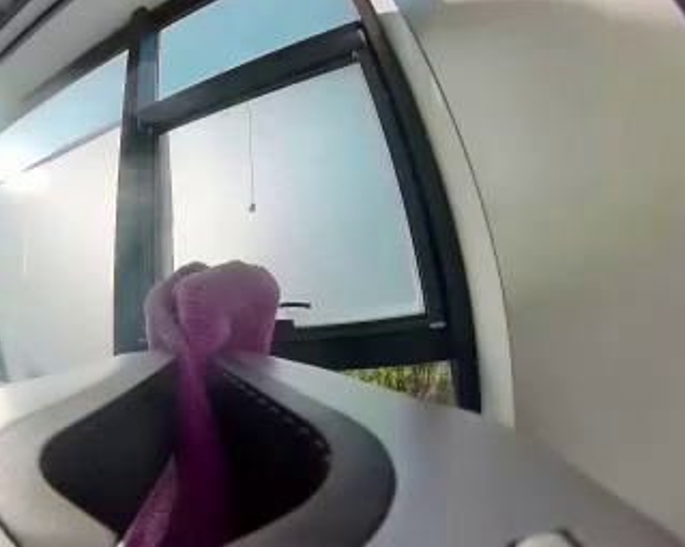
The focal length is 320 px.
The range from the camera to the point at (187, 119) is 102.6 cm.
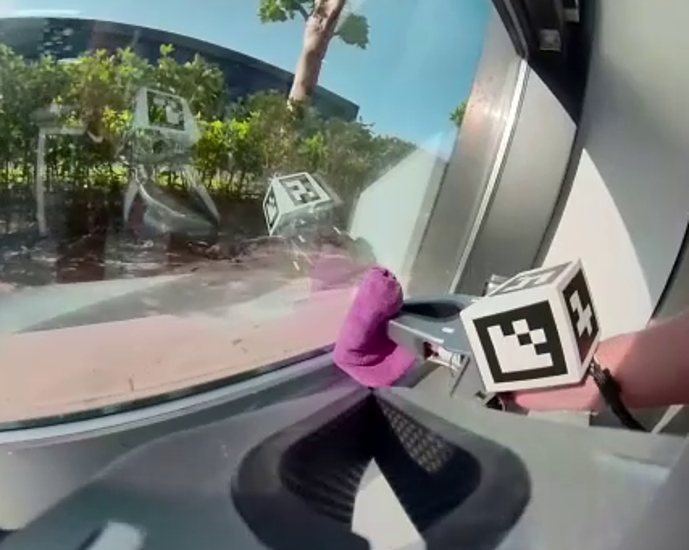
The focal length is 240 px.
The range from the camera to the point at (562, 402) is 13.3 cm.
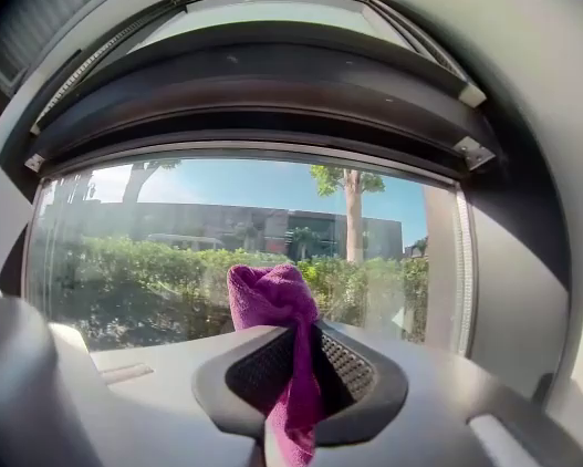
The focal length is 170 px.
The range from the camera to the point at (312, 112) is 15.0 cm.
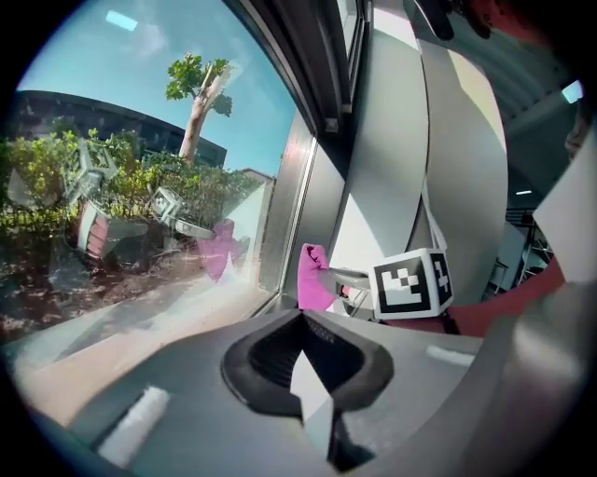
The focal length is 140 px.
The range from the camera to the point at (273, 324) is 7.9 cm.
